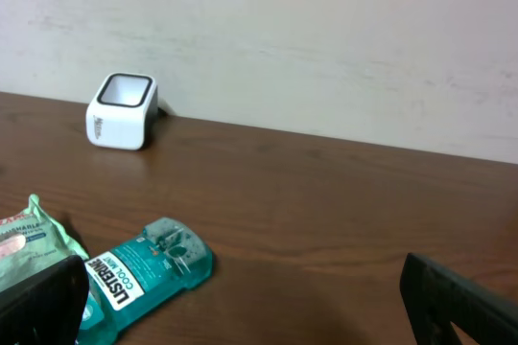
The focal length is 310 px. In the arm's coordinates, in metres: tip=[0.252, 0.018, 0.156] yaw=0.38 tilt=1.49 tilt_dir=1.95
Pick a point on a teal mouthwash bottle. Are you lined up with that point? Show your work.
Teal mouthwash bottle: pixel (158, 264)
Going straight down, the gripper lands: below the picture
Offset right in the picture ≈ -0.059 m
Offset up in the picture ≈ 0.125 m
Picture right, in the arm's axes = (cos(yaw), sin(yaw)) = (cos(0.38), sin(0.38)) = (0.929, 0.371)
Picture up, in the arm's axes = (-sin(yaw), cos(yaw)) = (-0.371, 0.929)
Move = offset right × picture right + offset up × picture up = -0.059 × (0.929, 0.371) + 0.125 × (-0.371, 0.929) = (-0.101, 0.094) m
Target = tip + move = (0.252, 0.018) + (-0.101, 0.094) = (0.151, 0.112) m
Distance to move = √((-0.101)² + 0.094²) = 0.138 m
Lined up (within 0.02 m)? 0.138 ≥ 0.02, so no
